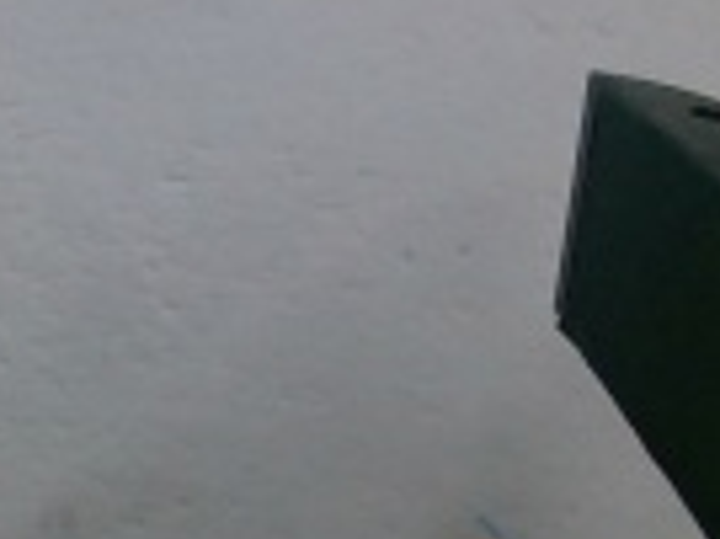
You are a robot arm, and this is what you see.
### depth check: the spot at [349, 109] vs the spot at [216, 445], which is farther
spot at [349, 109]

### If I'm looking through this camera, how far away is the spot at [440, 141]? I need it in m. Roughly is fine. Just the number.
0.14

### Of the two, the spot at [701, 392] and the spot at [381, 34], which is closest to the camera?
spot at [701, 392]

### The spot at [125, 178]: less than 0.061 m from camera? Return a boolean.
False

